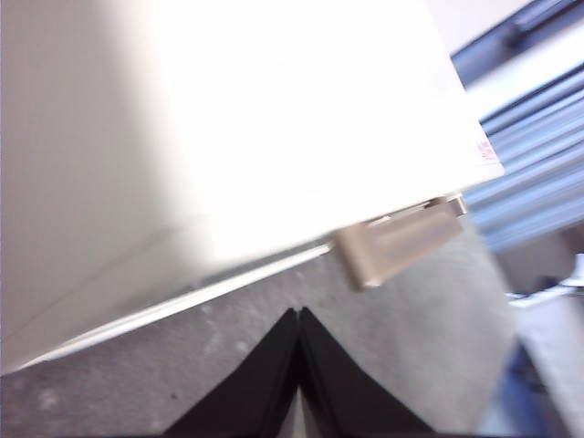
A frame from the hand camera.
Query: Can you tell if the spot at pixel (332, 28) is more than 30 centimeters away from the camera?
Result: no
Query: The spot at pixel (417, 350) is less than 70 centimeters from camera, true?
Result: yes
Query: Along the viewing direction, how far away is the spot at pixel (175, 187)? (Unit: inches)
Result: About 3.9 inches from the camera.
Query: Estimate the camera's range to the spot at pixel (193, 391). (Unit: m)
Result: Maybe 0.303 meters.
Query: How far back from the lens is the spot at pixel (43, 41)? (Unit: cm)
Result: I'd estimate 11.9 centimeters.
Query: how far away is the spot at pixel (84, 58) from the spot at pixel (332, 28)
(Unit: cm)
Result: 11.1 centimeters or so.
